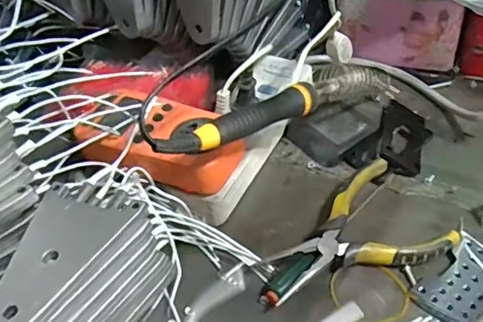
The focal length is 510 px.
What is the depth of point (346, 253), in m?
0.376
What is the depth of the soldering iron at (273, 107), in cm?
38.2
